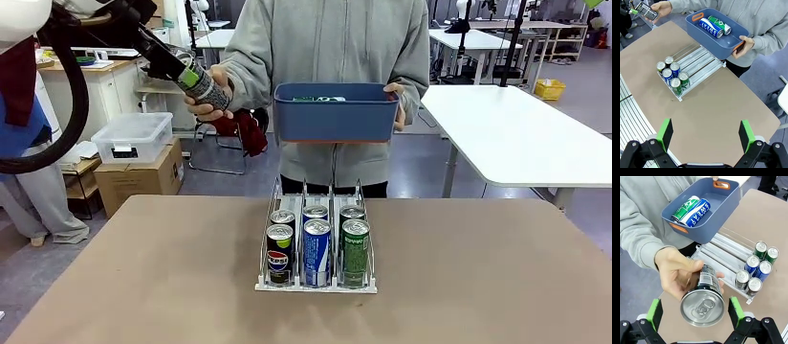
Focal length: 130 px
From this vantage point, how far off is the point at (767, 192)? roughly 185.2 centimetres
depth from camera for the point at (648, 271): roughly 176.6 centimetres
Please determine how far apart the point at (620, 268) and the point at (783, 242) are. roughly 235.0 centimetres
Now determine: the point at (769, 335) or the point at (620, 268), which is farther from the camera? the point at (620, 268)
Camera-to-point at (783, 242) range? roughly 60.2 centimetres
